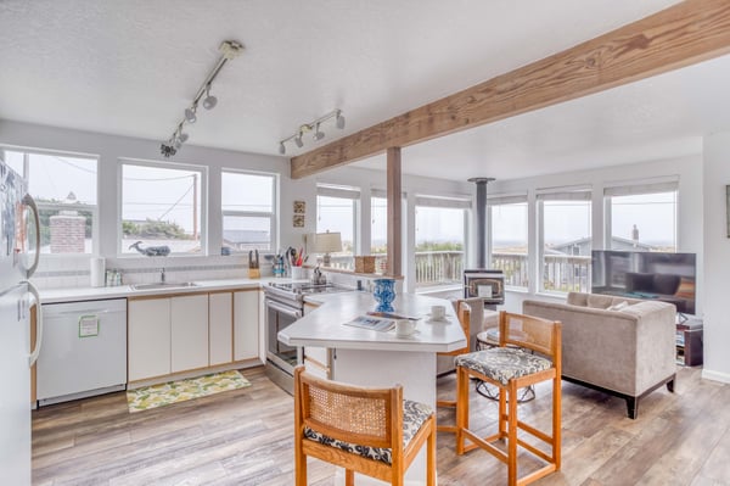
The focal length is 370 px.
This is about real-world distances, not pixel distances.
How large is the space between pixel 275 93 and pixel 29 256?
1.78m

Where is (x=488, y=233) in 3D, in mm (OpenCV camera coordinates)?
(2321, -183, 6902)

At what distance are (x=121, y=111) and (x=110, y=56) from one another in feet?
3.51

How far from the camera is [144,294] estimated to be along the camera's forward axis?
333 centimetres

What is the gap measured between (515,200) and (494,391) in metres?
4.08

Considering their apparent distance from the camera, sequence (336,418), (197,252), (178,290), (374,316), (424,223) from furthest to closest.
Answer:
(424,223)
(197,252)
(178,290)
(374,316)
(336,418)

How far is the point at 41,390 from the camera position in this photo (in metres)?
2.95

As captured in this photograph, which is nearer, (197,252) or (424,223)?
(197,252)

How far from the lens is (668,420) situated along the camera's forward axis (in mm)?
2811

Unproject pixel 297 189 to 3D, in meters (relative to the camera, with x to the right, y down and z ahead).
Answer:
(-0.89, -0.70, 4.83)

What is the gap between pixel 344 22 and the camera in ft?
5.84

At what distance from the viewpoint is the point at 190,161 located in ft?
13.5

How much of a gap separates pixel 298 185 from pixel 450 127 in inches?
104

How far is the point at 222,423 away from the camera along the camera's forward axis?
2775 millimetres

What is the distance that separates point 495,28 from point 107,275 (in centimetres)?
392

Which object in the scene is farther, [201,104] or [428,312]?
[201,104]

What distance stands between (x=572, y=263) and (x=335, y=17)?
5485 millimetres

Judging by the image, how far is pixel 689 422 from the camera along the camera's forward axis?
2.79 m

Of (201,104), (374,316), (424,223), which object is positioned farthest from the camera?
(424,223)

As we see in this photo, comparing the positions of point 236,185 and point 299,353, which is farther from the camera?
point 236,185

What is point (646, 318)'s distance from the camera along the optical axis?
296 centimetres

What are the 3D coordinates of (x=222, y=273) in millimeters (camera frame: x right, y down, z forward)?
(-1695, 361, 4355)

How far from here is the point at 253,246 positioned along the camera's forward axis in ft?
15.1
